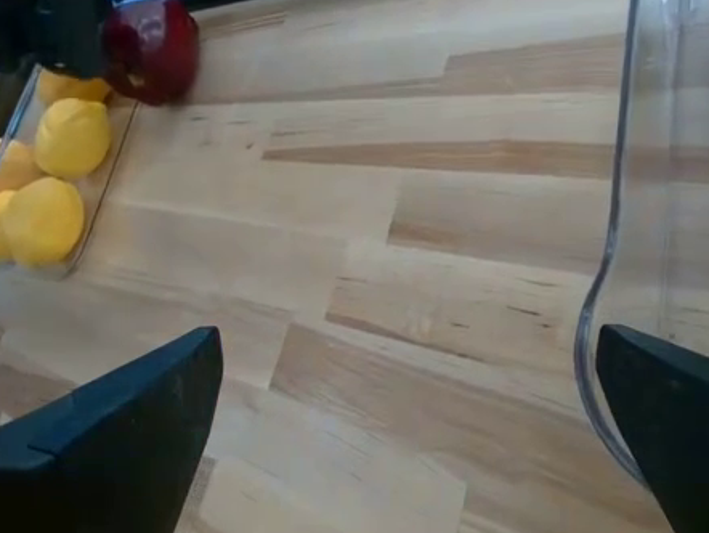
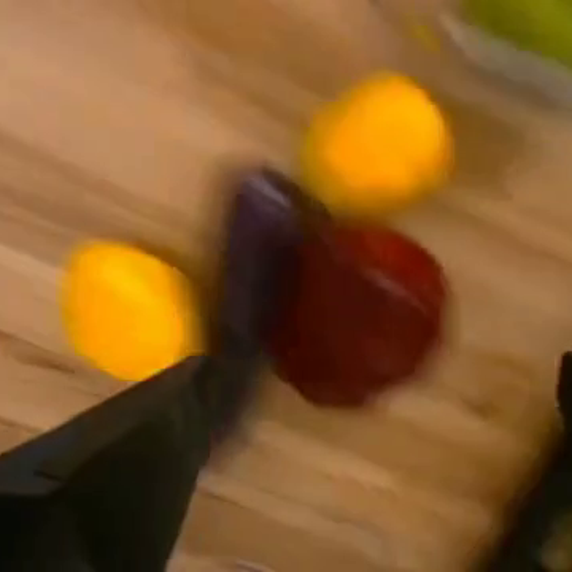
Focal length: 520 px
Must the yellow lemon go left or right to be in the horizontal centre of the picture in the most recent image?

Right.

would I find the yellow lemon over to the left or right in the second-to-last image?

Left.

